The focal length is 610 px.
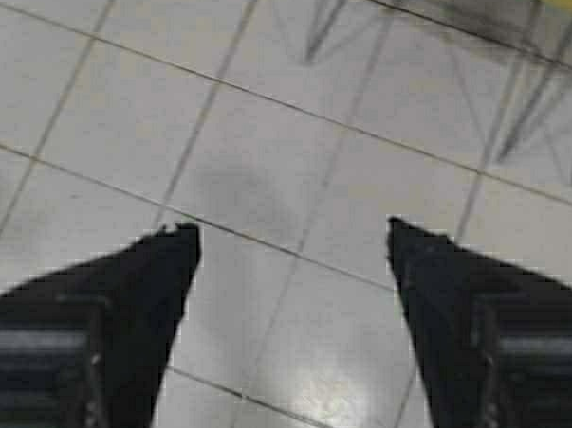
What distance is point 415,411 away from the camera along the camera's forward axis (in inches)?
43.92

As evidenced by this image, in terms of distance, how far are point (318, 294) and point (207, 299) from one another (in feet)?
0.677

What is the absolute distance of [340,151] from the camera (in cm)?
118.9

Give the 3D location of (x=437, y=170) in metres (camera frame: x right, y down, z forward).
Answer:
(0.296, -0.084, 1.182)

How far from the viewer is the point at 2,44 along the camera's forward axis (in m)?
1.219

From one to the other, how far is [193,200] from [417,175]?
434mm

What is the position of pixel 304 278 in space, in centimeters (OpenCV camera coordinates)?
(3.4, 12.2, 115.3)

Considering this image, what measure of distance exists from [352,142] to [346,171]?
0.197 feet

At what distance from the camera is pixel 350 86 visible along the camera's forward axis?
3.962 feet

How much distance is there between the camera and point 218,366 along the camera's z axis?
1130mm

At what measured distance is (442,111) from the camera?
119.8 centimetres

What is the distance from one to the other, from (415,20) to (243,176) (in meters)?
0.476

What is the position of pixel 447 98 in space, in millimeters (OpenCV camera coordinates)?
(321, -230, 1201)

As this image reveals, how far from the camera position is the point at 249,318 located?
3.748ft

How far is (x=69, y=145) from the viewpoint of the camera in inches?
46.90

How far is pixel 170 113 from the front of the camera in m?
1.200

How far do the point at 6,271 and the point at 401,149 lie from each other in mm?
782

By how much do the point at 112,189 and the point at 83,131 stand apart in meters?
0.131
